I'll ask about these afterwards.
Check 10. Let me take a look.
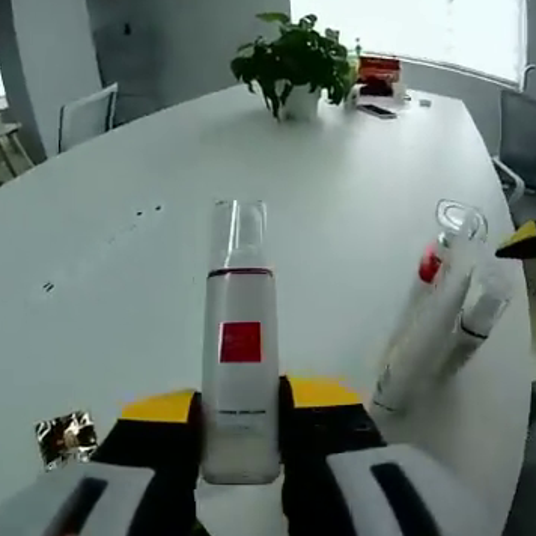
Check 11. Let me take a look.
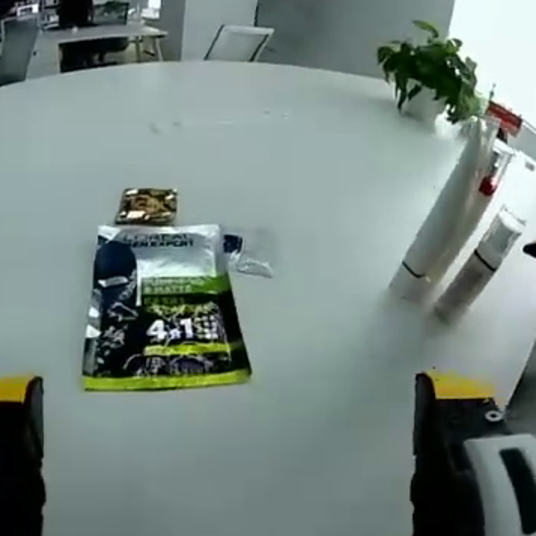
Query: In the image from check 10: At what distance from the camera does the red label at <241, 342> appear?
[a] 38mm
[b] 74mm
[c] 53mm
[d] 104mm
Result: [d]
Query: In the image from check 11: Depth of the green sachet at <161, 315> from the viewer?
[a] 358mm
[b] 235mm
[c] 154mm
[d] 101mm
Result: [b]
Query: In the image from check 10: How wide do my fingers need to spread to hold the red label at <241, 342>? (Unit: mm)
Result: 13mm
